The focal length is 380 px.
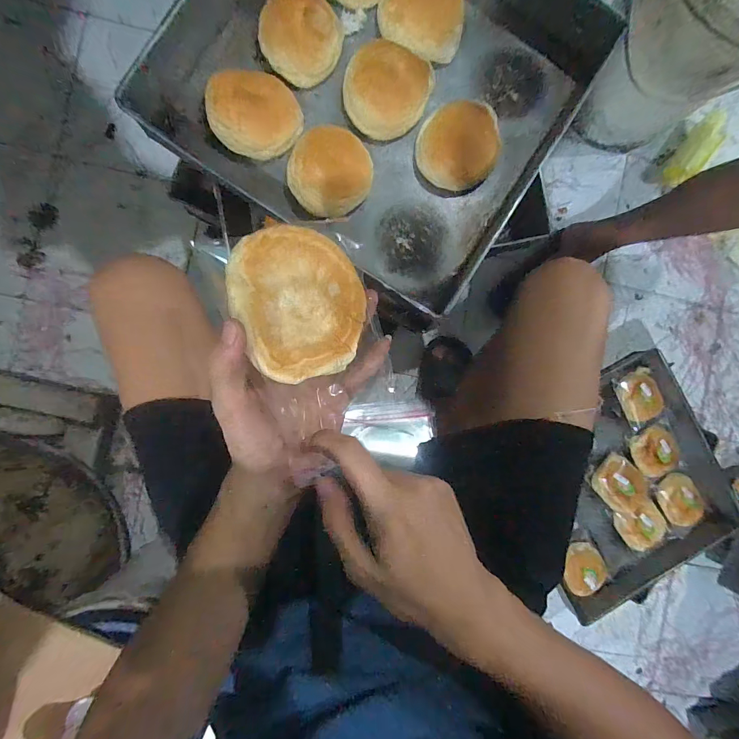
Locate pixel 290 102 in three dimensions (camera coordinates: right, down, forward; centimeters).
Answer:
(-8.8, -29.6, 42.0)

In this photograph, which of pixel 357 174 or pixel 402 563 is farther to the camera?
pixel 357 174

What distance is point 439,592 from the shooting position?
226 millimetres

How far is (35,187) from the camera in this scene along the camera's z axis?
0.734 meters

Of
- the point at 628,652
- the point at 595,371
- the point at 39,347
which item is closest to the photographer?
the point at 595,371

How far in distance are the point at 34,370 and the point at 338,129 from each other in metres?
0.740

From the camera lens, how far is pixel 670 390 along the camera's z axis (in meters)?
0.748

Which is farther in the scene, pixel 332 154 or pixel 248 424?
pixel 332 154

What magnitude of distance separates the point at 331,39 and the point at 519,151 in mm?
254

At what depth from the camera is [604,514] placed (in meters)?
0.765

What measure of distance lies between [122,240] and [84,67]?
327 millimetres

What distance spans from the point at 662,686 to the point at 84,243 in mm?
1544

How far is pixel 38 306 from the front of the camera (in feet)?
2.447

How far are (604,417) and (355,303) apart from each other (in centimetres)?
74.0

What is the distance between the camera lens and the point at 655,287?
84.5 cm

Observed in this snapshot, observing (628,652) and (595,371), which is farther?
(628,652)

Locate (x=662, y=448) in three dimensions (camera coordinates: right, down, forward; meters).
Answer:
(0.574, 0.155, 0.743)

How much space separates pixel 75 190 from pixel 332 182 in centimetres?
65.9

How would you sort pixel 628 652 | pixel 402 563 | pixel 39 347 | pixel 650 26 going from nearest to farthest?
pixel 402 563, pixel 650 26, pixel 39 347, pixel 628 652

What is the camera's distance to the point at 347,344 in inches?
10.21

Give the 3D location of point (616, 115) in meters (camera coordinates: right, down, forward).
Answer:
(0.487, -0.501, 0.747)

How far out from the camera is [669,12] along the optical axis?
56.6 cm

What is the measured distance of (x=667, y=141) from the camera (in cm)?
83.8
